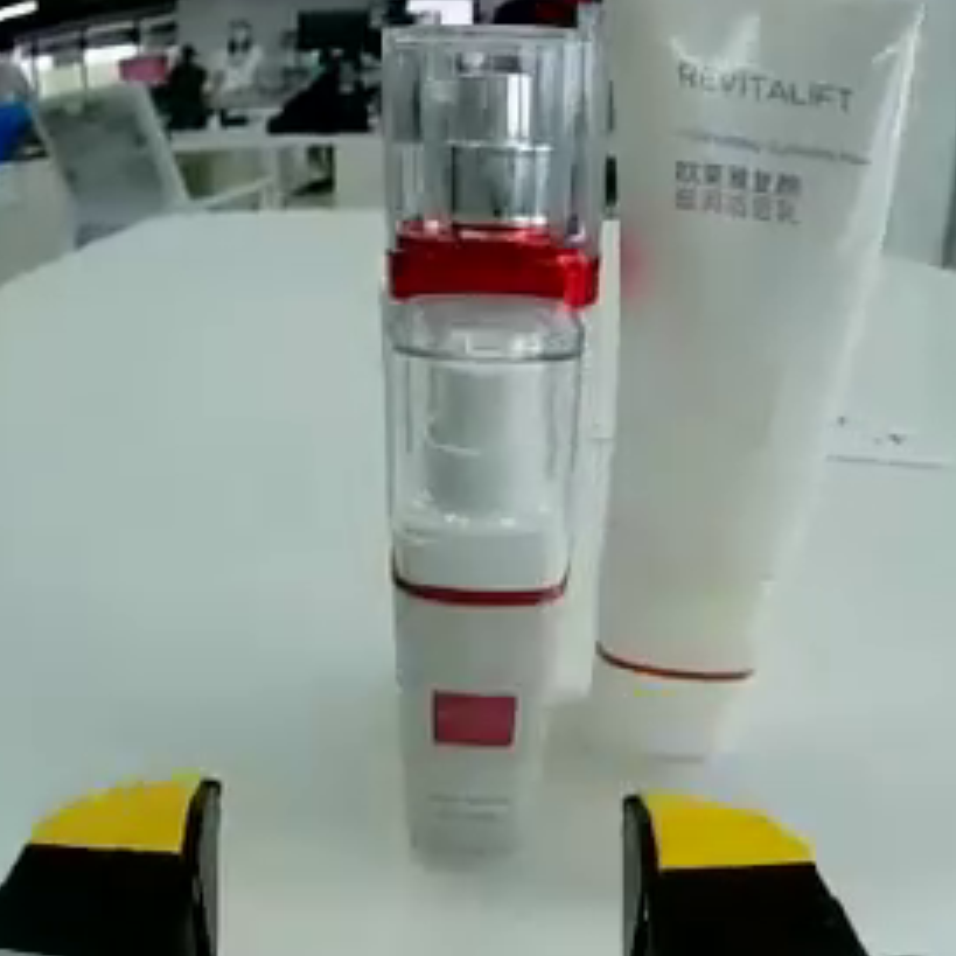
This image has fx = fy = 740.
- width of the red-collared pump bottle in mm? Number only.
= 29
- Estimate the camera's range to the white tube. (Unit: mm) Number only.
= 100
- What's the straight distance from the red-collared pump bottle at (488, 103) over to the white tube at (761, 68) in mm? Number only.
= 47
